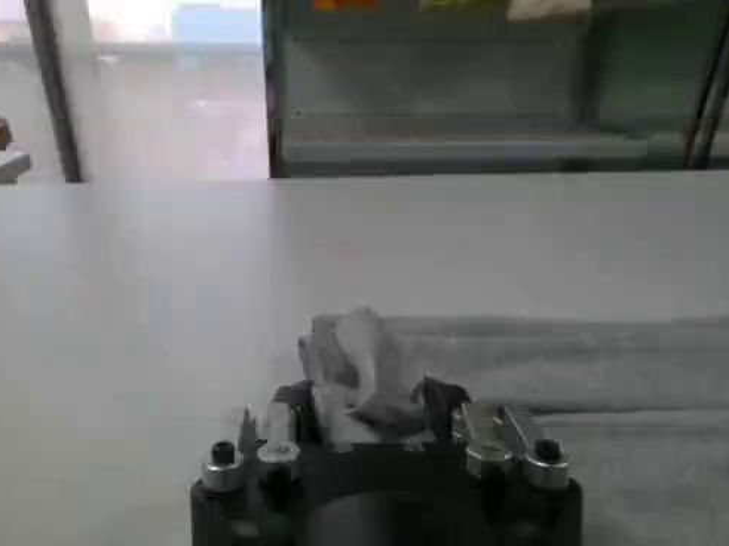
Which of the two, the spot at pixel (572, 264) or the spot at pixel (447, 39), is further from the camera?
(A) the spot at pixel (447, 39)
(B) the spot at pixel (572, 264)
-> A
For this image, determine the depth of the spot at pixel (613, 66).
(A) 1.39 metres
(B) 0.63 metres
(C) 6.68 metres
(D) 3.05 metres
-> A
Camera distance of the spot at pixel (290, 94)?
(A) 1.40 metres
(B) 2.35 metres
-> A
